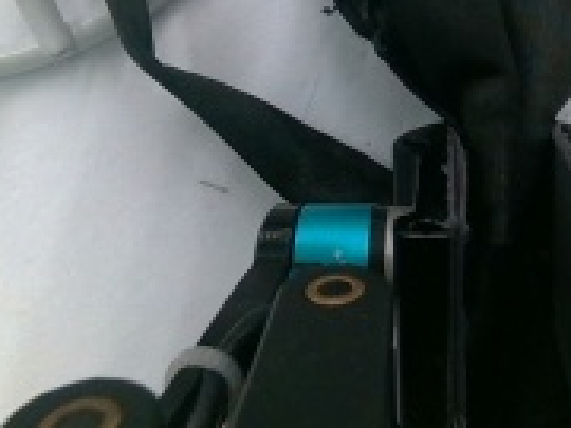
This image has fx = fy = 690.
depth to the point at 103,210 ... 13.2 cm
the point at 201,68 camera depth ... 12.7 cm
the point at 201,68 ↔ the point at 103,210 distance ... 3.1 cm
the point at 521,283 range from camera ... 8.3 cm
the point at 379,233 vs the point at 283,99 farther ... The point at 283,99
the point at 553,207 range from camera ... 8.1 cm
